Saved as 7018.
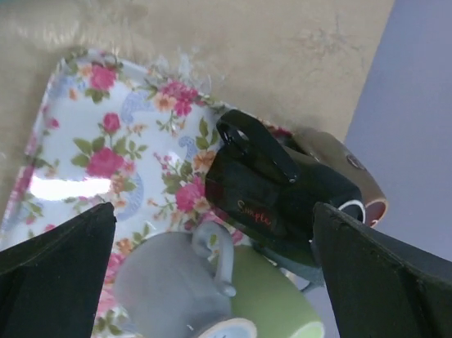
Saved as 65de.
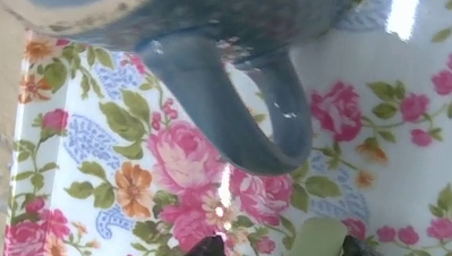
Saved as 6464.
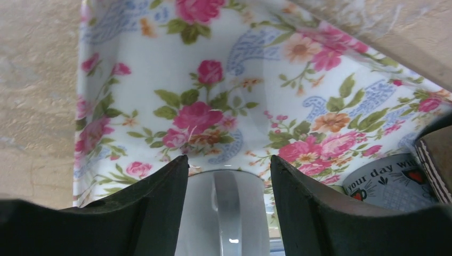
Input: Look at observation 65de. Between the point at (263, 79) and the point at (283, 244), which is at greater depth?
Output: point at (283, 244)
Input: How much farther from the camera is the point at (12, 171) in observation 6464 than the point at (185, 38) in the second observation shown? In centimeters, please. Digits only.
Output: 4.9
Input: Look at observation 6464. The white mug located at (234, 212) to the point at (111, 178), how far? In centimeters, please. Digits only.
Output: 8.8
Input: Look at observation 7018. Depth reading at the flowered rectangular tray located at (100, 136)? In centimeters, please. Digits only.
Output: 24.2
